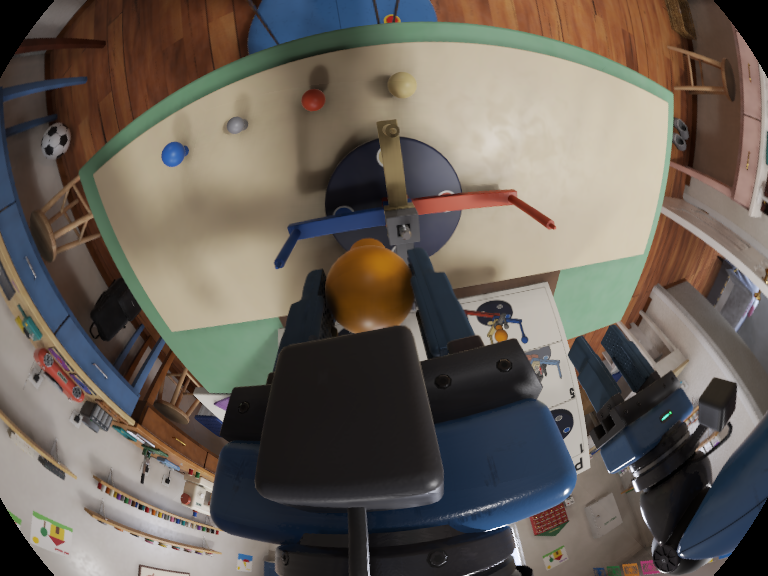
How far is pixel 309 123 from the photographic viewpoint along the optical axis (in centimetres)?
21.5

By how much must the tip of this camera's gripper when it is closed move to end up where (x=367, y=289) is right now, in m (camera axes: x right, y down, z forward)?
(0.001, 0.007, -0.037)

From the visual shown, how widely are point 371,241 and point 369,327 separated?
63 millimetres

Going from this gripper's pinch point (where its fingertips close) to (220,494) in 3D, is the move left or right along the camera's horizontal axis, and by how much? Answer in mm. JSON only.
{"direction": "left", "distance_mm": 34}

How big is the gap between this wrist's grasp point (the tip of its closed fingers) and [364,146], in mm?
140

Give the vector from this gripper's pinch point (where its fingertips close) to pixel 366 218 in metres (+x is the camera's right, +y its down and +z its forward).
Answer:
(-0.008, -0.059, 0.081)

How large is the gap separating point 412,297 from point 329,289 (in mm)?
43

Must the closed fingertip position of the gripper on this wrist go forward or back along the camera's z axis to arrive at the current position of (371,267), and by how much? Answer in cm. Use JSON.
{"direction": "back", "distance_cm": 3.4}

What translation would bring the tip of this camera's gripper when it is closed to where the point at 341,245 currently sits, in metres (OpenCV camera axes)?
(-0.037, -0.040, 0.120)

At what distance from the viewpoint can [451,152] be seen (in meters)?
0.243

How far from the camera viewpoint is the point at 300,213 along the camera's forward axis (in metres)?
0.270

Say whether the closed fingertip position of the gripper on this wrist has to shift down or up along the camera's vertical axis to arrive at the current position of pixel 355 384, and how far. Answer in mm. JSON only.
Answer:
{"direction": "down", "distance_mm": 23}

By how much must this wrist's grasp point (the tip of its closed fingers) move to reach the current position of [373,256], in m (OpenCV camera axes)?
(0.004, -0.009, -0.030)

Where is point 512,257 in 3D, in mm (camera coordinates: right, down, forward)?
(172, -41, 324)

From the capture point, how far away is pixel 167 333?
36.8cm

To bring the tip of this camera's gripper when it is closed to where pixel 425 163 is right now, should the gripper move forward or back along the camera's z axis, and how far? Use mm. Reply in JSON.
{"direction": "forward", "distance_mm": 75}

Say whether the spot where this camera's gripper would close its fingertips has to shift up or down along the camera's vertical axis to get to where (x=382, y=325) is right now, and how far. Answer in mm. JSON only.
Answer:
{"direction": "down", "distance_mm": 24}

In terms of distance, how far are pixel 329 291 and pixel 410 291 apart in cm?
4.1

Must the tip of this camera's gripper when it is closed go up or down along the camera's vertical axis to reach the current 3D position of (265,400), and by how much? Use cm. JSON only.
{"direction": "down", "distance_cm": 4.0}

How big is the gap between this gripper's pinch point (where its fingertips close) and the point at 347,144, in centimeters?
15.7
